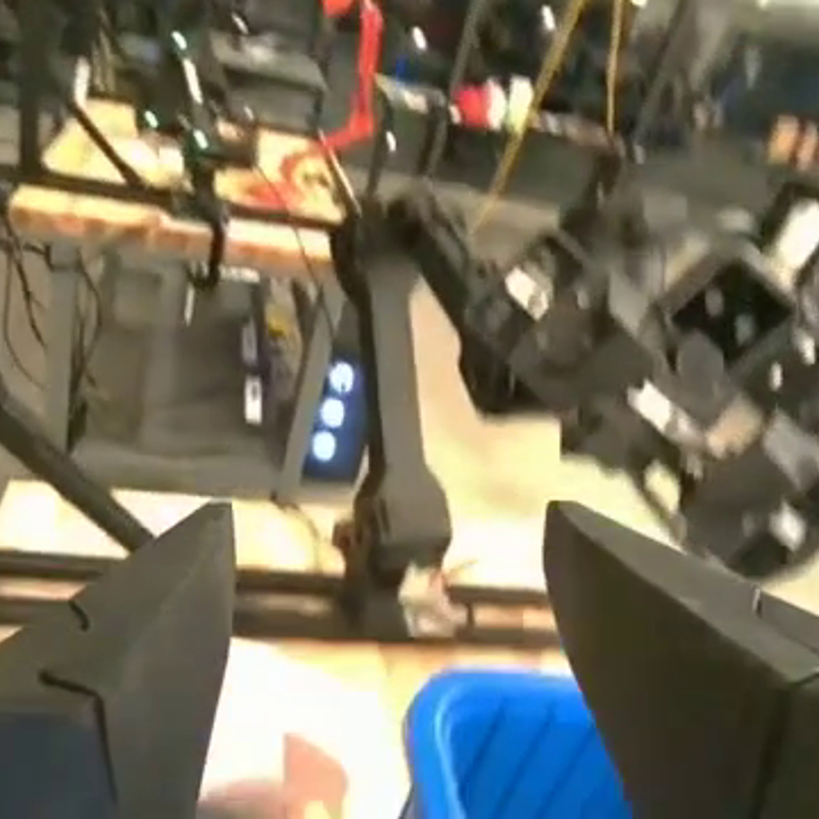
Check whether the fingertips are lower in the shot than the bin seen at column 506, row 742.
No
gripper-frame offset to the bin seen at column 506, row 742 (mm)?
Right: 91 millimeters, then down: 293 millimeters, then forward: 253 millimeters
